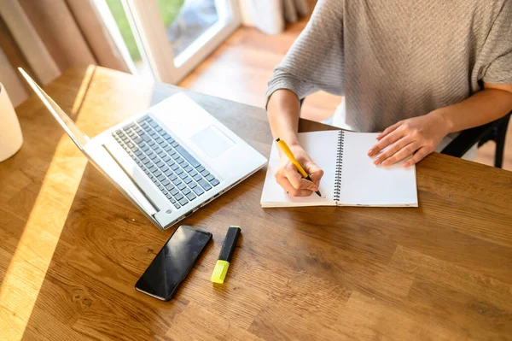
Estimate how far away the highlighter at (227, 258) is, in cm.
81.2
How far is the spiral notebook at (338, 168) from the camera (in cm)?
88.5
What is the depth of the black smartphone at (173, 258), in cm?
82.5
